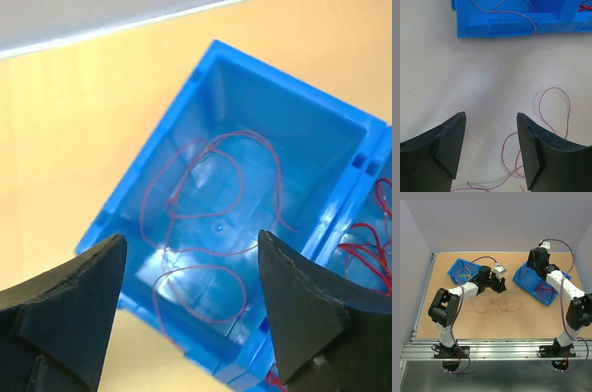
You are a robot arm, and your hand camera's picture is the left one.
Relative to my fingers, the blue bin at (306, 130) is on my right.
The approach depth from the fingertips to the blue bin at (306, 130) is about 15.8 cm.
